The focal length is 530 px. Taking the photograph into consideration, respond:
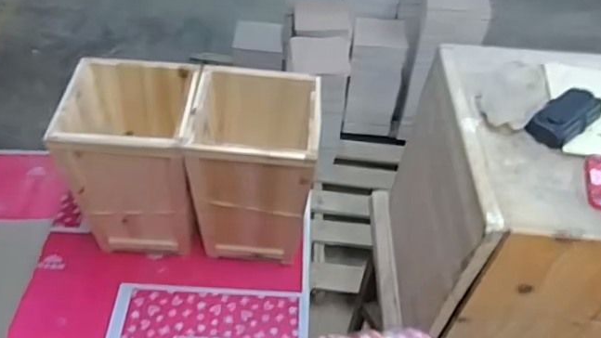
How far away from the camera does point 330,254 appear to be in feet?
5.515

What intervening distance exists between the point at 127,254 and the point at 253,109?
0.453 m

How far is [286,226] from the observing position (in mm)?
1210

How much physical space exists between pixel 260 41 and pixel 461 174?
1513mm

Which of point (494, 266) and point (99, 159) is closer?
point (494, 266)

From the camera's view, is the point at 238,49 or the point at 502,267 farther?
the point at 238,49

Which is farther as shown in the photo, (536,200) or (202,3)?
(202,3)

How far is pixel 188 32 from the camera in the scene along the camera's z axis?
8.677 ft

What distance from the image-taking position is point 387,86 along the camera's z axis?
5.969 feet

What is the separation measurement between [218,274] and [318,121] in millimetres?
439

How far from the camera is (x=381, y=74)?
180.2cm

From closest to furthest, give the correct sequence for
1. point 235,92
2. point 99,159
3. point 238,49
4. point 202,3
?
point 99,159 → point 235,92 → point 238,49 → point 202,3

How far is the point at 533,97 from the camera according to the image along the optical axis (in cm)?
66.0

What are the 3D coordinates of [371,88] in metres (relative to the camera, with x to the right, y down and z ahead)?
(0.239, -0.272, 1.819)

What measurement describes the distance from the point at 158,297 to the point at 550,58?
89.0 cm

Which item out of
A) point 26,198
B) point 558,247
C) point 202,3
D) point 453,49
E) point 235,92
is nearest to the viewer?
point 558,247

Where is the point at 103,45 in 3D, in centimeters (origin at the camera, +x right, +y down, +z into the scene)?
(-83.9, -52.4, 228.3)

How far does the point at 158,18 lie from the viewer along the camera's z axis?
8.846 feet

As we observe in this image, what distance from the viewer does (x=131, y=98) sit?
1.144 m

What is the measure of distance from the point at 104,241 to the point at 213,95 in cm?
41.4

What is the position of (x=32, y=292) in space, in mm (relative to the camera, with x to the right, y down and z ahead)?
(-580, 267, 1147)

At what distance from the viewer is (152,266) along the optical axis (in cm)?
122.2

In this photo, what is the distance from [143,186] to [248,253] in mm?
281
